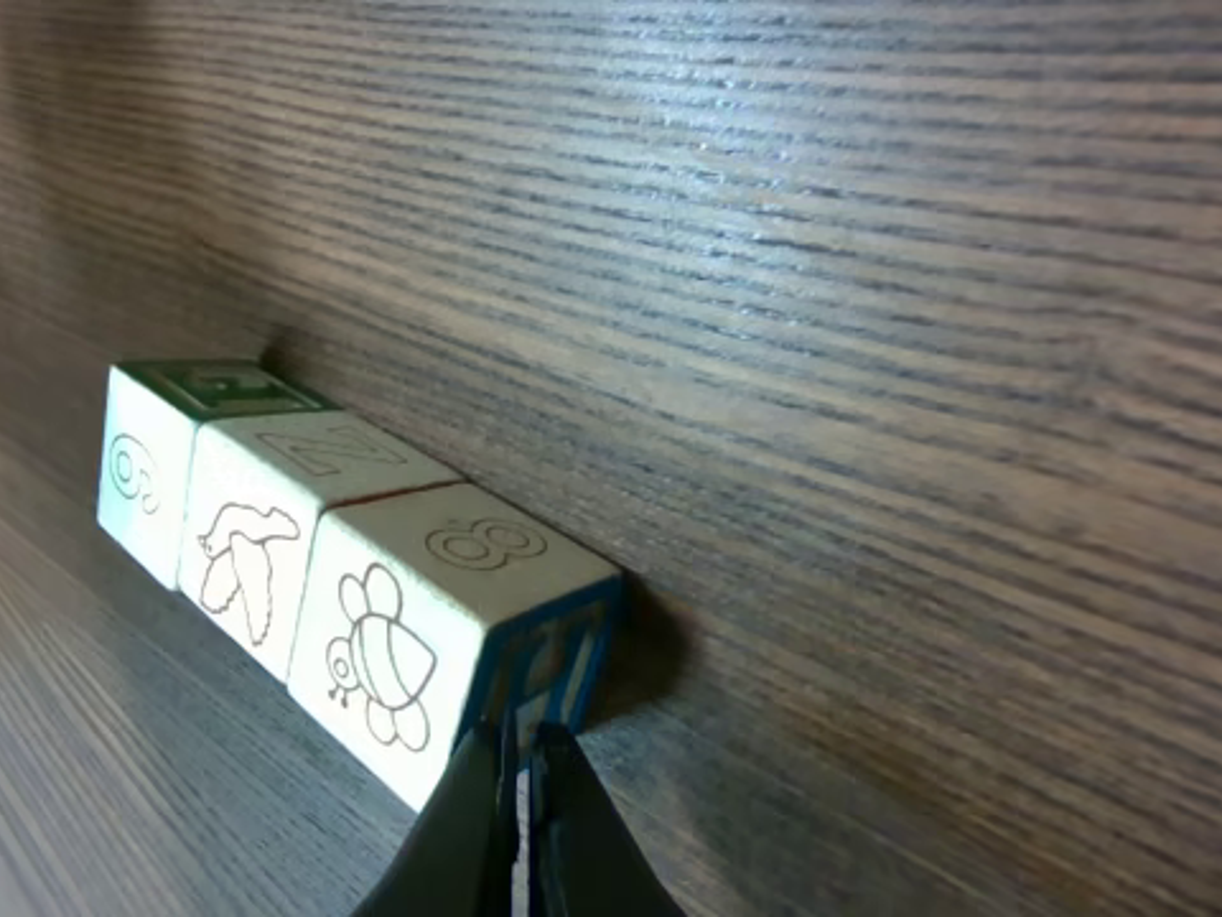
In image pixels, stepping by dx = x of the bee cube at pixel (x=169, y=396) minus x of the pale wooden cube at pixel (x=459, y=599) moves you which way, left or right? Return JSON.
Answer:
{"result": "left"}
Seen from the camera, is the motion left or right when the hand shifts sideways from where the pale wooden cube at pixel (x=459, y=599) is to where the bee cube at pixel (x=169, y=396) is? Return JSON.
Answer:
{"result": "left"}
